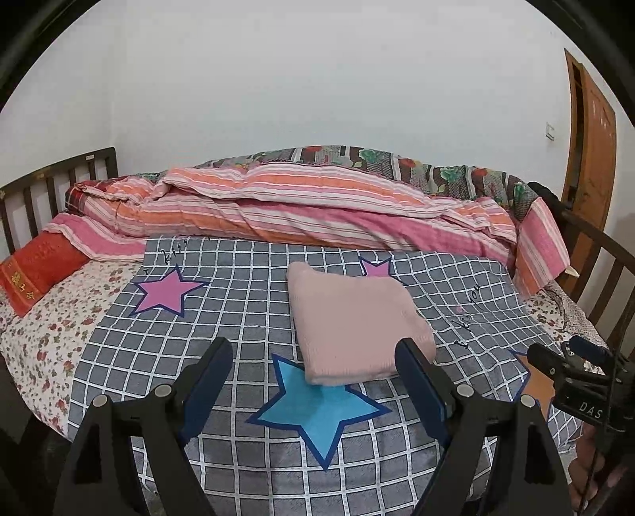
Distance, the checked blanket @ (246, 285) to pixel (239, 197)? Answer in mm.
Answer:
roughly 236mm
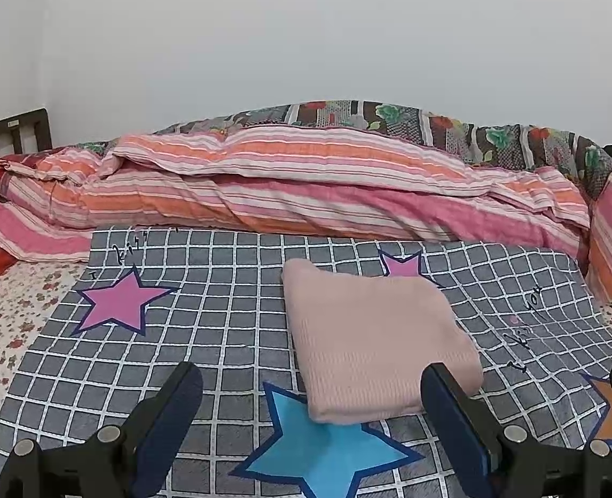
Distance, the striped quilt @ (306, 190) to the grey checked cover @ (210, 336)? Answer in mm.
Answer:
roughly 314mm
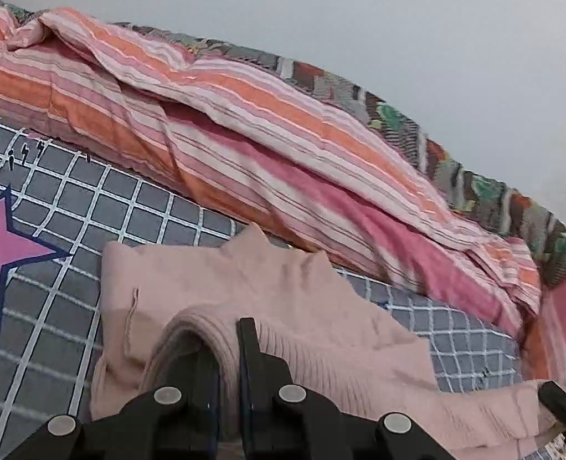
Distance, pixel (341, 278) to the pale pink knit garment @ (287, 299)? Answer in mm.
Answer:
roughly 94mm
